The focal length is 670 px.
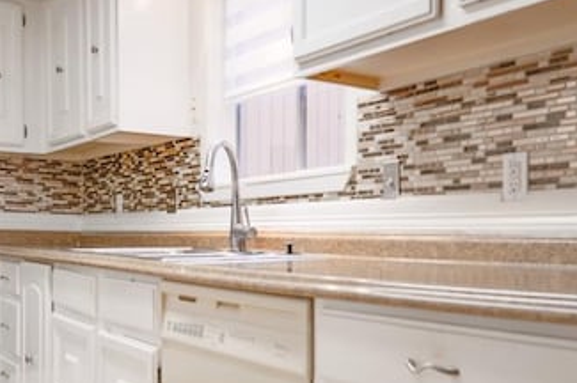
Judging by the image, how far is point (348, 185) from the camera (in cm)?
213

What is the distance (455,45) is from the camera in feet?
5.28

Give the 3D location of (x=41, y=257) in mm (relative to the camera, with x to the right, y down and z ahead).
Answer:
(-913, 249, 2473)

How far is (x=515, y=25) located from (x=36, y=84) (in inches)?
111

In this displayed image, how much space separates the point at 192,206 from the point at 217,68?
0.61 metres

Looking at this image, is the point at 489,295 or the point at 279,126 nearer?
the point at 489,295

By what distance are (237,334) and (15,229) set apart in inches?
110

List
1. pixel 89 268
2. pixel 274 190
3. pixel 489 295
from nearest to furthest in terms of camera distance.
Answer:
1. pixel 489 295
2. pixel 89 268
3. pixel 274 190

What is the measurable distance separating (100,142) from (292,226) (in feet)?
4.26

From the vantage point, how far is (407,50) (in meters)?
1.65

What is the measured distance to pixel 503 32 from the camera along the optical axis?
151 cm

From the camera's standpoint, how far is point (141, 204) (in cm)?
336

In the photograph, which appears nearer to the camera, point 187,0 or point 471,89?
point 471,89

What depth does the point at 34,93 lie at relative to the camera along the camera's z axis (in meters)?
3.59

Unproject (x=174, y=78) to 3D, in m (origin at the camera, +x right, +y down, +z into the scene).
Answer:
(-0.49, -0.48, 2.96)

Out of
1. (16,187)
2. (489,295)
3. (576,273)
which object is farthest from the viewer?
(16,187)

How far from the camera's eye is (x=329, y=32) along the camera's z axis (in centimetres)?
173

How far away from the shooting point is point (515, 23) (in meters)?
1.43

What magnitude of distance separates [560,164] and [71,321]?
1575mm

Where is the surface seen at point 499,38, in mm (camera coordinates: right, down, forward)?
(482, -347, 1553)

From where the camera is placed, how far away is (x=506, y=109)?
164cm

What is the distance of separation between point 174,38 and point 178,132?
0.41 metres

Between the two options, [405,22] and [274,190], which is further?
[274,190]
